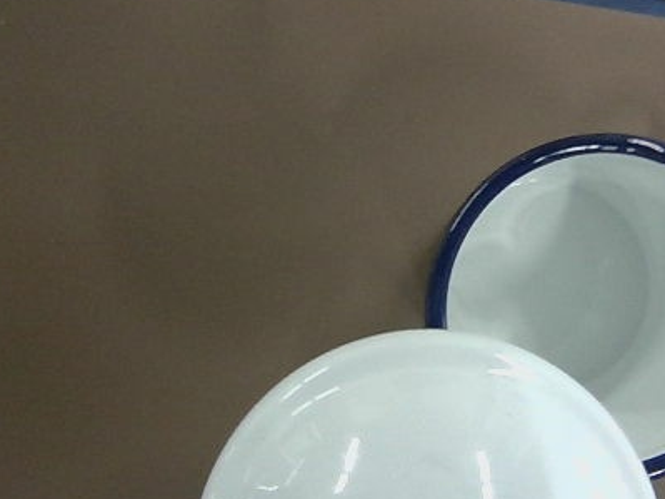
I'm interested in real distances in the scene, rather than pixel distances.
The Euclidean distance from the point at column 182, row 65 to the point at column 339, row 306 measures 5 in.
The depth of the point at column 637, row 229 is 12 in.
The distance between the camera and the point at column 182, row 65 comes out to 13 in.
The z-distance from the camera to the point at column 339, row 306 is 13 in.
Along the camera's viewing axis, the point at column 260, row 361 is 14 in out.
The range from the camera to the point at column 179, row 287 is 14 in.
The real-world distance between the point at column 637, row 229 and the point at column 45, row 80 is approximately 10 in.
